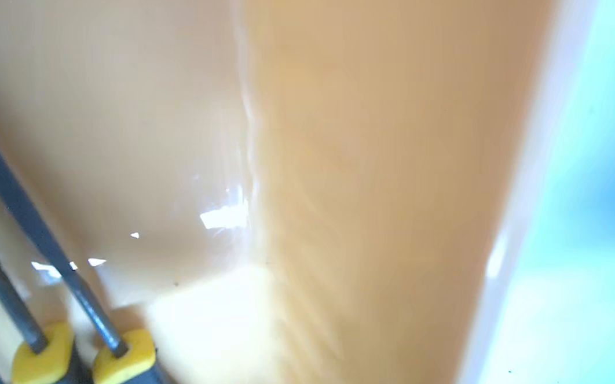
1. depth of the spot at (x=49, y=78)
74 mm.
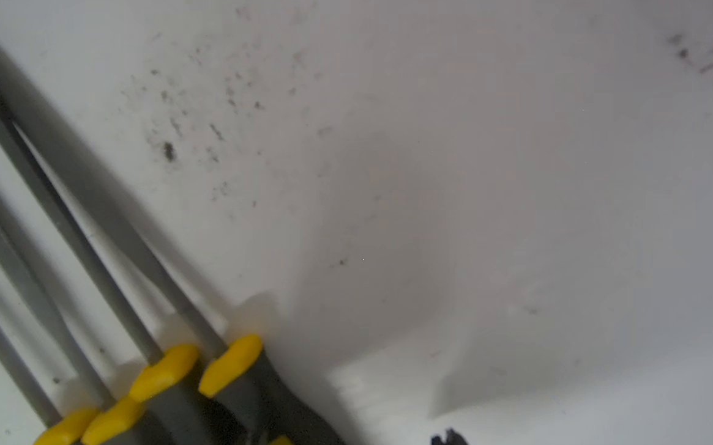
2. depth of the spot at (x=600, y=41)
85 mm.
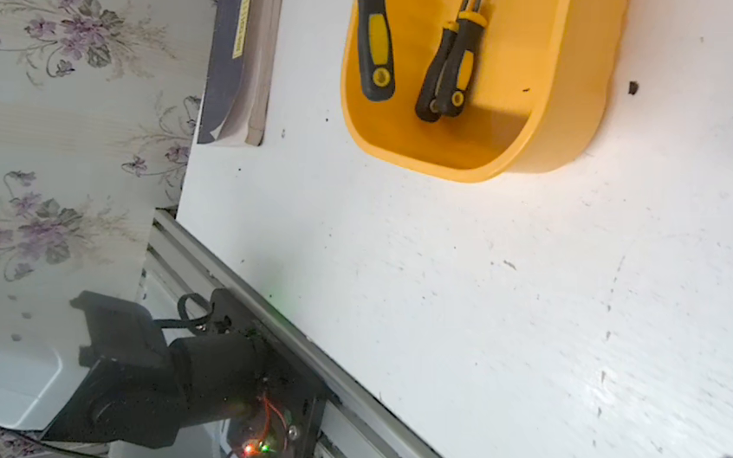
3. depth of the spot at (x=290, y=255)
512 mm.
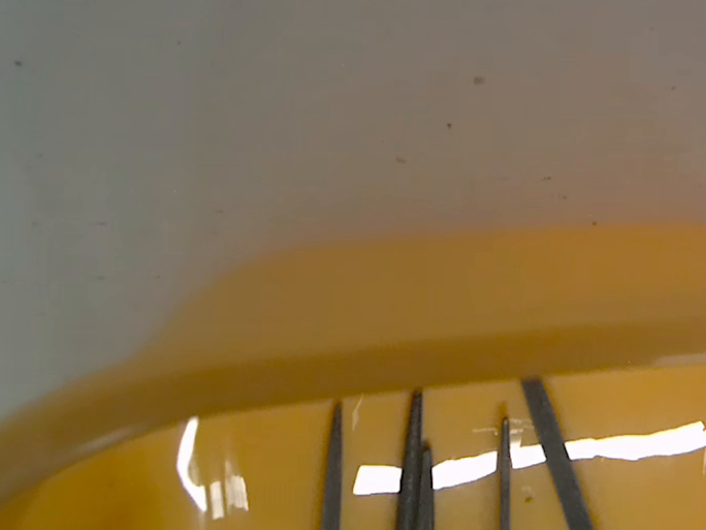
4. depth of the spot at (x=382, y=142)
129 mm.
